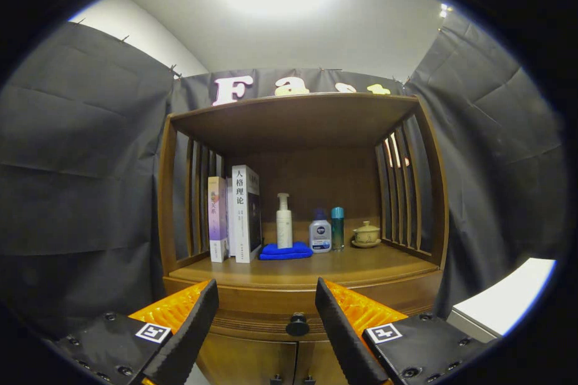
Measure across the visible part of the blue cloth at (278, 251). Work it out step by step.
Real size ≈ 12.1 cm
Edges: (261, 253), (310, 248)
Apparent size = √((310 − 261)² + (253 − 248)²) = 49 px
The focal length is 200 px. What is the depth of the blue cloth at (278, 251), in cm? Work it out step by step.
Depth = focal length × real size ÷ apparent size = 200 × 12.1 ÷ 49 = 49.4 cm
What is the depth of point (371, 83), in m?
1.268
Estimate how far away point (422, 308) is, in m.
0.257
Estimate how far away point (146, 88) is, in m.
0.886
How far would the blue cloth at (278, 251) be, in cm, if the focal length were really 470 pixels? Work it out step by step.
Depth = focal length × real size ÷ apparent size = 470 × 12.1 ÷ 49 = 116.1 cm
